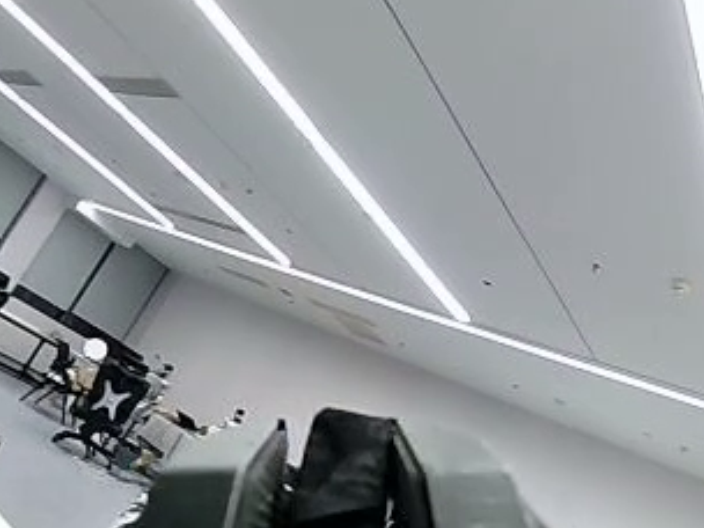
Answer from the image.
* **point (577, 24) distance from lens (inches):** 99.9
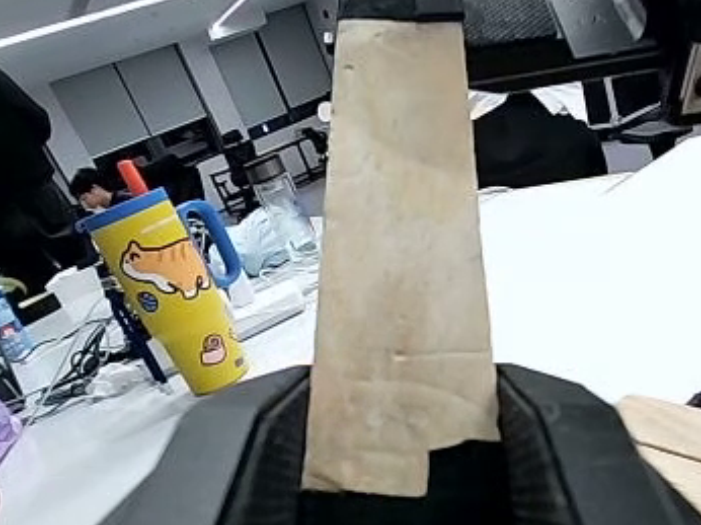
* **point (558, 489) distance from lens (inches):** 2.4
